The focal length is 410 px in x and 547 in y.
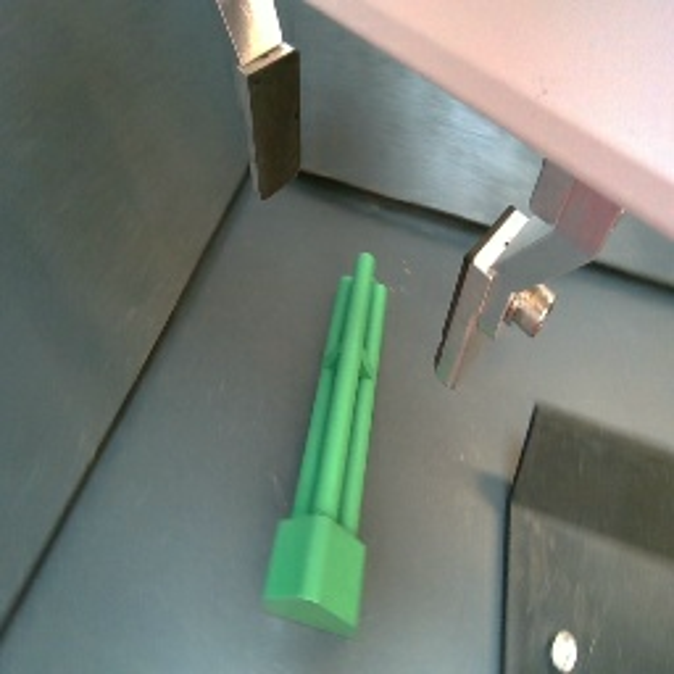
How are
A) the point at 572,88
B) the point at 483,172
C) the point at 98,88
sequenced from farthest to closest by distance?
the point at 483,172, the point at 98,88, the point at 572,88

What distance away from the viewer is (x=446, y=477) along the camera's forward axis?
218 millimetres

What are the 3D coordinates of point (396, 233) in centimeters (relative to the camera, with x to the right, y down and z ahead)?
(4.8, -5.8, 29.8)

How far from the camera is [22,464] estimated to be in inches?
7.24

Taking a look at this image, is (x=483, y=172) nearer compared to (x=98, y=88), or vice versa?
(x=98, y=88)

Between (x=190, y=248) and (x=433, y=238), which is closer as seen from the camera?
(x=190, y=248)

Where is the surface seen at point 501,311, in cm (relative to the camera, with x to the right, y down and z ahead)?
(4.6, -0.5, 10.9)

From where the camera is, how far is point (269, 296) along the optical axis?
10.53 inches

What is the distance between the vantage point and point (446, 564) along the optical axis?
19.8cm

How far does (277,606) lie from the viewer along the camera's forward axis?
173 millimetres

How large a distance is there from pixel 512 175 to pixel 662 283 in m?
0.11

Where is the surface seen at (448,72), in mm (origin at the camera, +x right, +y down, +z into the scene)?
(20, -34, 69)

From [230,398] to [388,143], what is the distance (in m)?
0.18

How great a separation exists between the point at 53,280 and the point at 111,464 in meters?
0.07

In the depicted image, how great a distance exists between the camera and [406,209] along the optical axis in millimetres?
304

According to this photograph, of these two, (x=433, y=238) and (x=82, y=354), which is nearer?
(x=82, y=354)

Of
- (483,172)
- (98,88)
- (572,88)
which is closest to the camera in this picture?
(572,88)

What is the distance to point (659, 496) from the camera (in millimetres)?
191

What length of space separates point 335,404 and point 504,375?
11.3 cm

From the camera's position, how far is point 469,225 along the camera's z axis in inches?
11.61

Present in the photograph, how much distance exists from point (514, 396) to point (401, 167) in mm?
142

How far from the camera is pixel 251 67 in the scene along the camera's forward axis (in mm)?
125

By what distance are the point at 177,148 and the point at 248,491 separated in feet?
0.56
